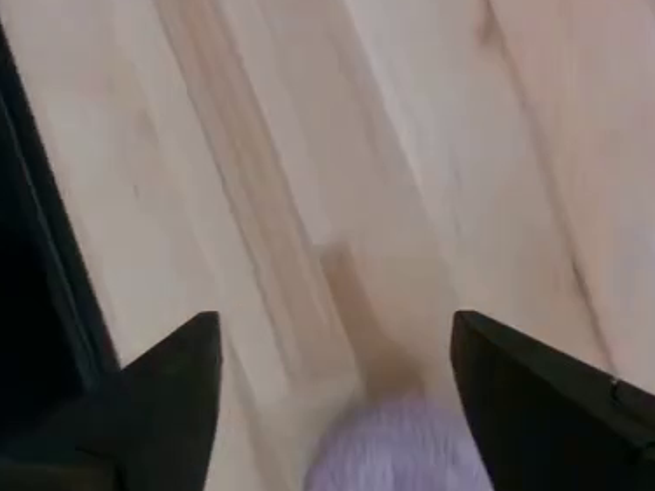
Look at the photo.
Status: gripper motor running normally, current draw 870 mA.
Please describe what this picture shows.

The picture shows a blurry close view of a pale wooden surface, with a rounded light purple object at the bottom between two dark gripper fingers and a dark object along the left edge.

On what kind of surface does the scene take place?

A light wooden surface

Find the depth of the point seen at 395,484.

6.8 inches, roughly.

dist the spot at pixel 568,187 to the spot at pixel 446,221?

1.6 inches

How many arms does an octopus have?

An octopus has eight arms.

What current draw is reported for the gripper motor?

870 mA

